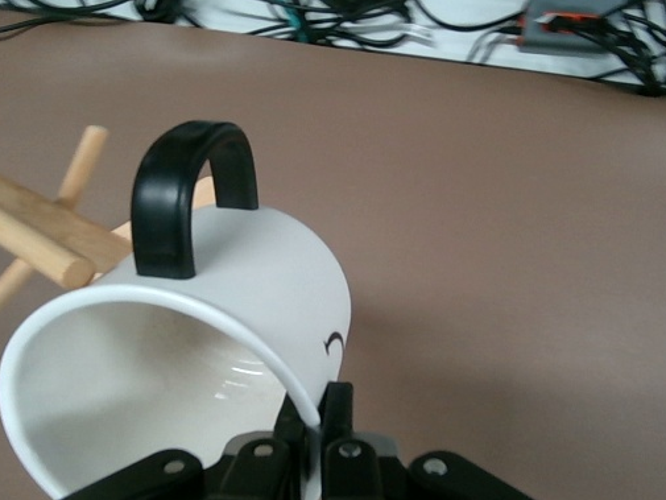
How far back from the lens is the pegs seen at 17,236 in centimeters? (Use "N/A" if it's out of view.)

17.6

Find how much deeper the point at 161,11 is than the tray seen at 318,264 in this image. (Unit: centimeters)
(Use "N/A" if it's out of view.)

N/A

